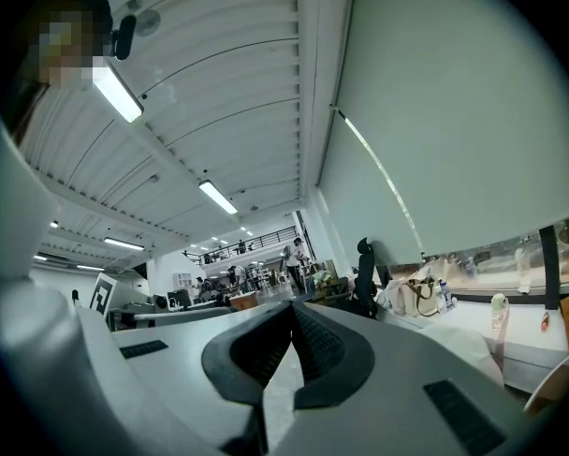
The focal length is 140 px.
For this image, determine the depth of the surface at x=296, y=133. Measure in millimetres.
Around 1981 mm.
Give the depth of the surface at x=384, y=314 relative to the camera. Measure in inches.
Looks like 46.5 in.
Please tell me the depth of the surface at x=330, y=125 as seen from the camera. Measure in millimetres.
I'd say 1578 mm.
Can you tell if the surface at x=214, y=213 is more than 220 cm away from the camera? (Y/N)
Y
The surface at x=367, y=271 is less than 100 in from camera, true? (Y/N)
Y
